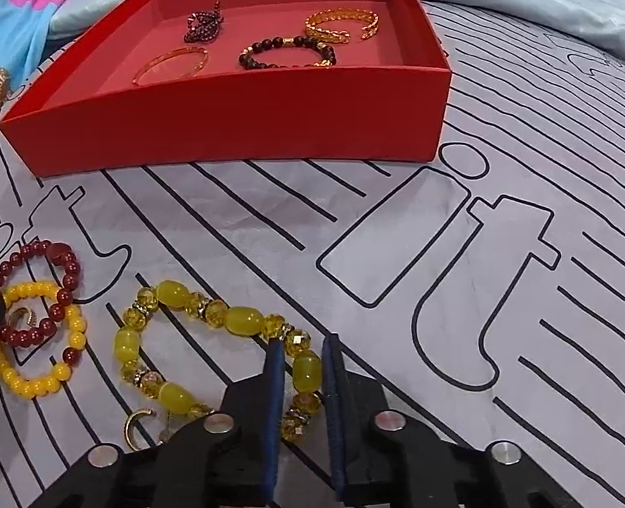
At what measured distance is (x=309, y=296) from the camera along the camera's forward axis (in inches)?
5.41

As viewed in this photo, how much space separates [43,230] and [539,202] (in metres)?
0.253

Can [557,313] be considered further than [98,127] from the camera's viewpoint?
No

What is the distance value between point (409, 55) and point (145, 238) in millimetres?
190

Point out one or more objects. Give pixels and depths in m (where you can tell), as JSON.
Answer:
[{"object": "translucent yellow bead bracelet", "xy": [236, 318]}, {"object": "pale blue blanket", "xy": [577, 1], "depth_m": 0.268}]

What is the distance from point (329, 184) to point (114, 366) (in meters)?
0.118

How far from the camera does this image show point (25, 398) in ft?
0.389

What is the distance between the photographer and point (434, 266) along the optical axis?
0.140 metres

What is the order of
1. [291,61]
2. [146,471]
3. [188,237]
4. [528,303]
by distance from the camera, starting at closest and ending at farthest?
[146,471]
[528,303]
[188,237]
[291,61]

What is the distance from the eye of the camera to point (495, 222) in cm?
14.9

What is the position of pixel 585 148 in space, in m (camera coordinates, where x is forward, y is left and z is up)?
(0.173, -0.161, 0.062)

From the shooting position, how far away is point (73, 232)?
0.164m

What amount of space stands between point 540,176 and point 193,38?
277mm

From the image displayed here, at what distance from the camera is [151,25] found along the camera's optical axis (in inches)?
11.75

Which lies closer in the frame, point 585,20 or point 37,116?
point 37,116

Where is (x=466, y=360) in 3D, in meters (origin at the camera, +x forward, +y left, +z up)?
(0.119, -0.053, -0.037)

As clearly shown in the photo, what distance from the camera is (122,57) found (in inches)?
10.46

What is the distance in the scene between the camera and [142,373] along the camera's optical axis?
0.399 ft
